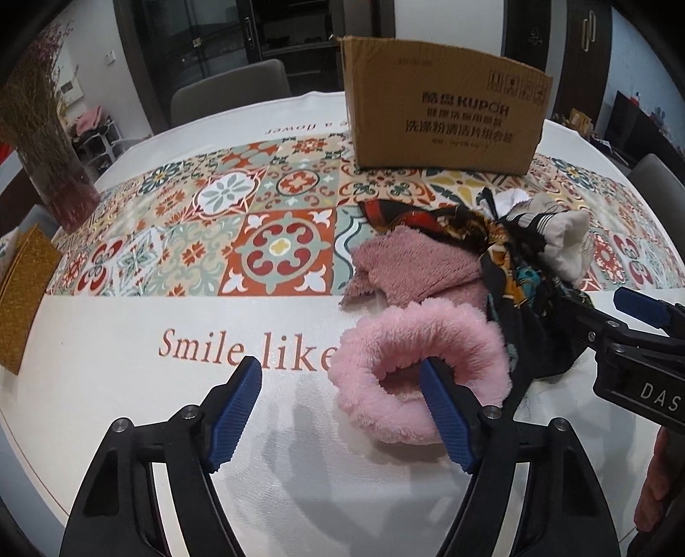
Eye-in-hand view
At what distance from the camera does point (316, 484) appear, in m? 0.119 metres
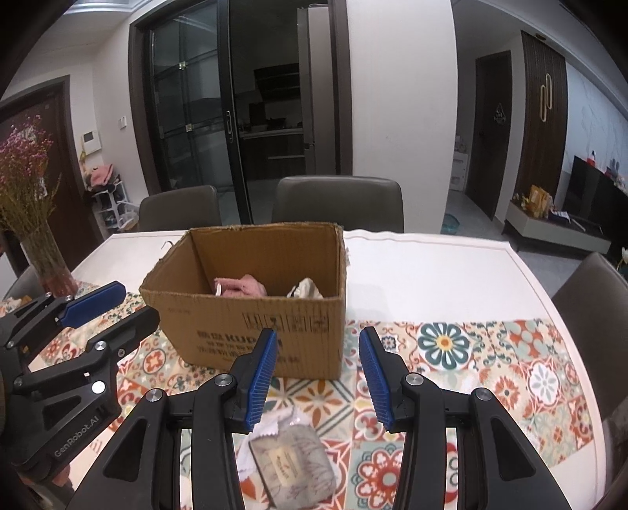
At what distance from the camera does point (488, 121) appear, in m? 2.037 metres
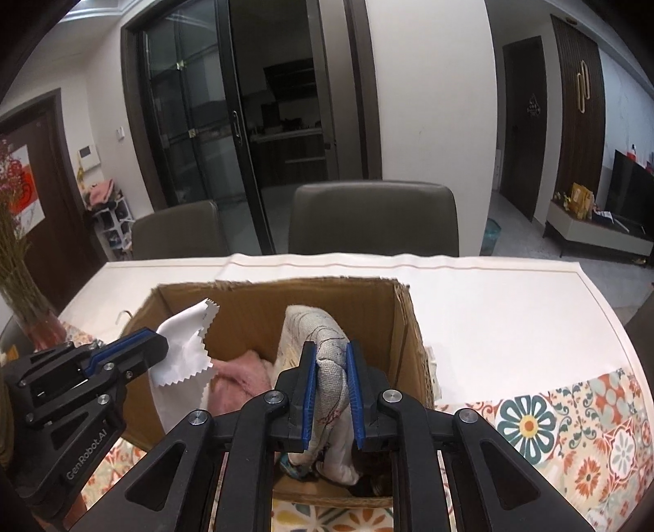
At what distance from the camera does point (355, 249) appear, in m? 0.537 metres
